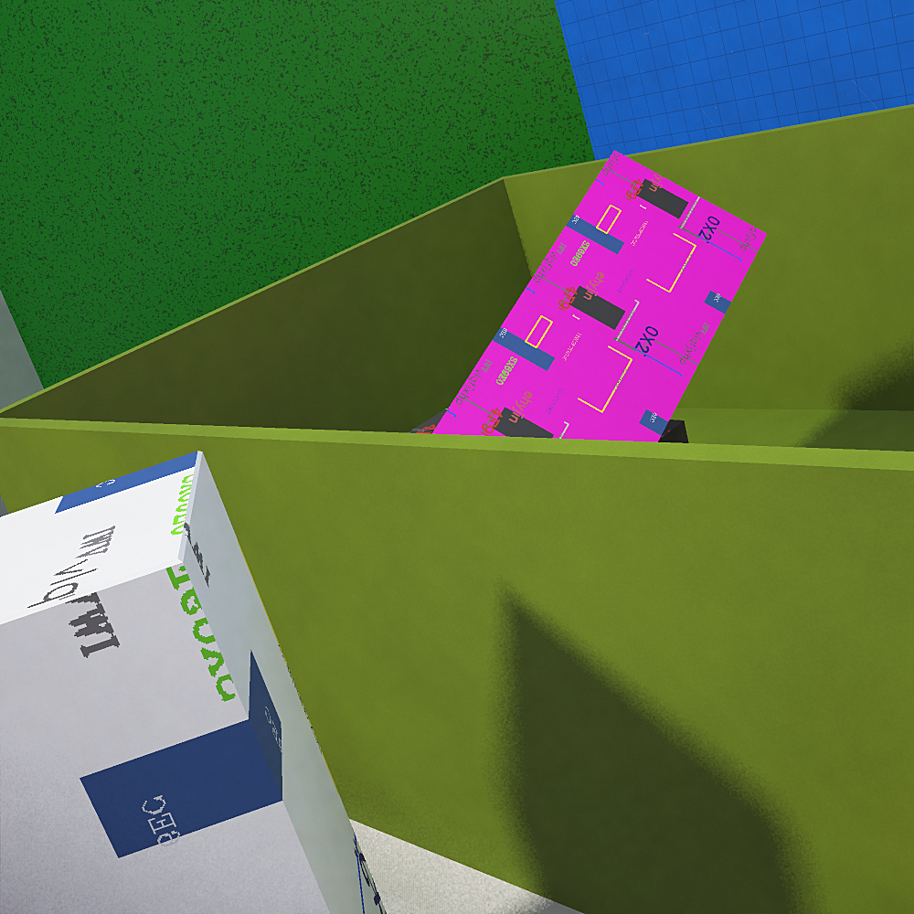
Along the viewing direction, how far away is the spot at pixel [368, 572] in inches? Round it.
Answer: 15
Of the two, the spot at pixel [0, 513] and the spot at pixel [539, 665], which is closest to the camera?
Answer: spot at pixel [539, 665]
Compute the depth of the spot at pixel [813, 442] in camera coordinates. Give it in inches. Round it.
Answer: 27
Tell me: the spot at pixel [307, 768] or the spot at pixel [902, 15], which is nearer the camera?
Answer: spot at pixel [307, 768]
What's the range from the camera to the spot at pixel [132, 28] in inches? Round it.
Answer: 151
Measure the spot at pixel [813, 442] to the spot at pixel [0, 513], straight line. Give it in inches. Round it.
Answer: 152
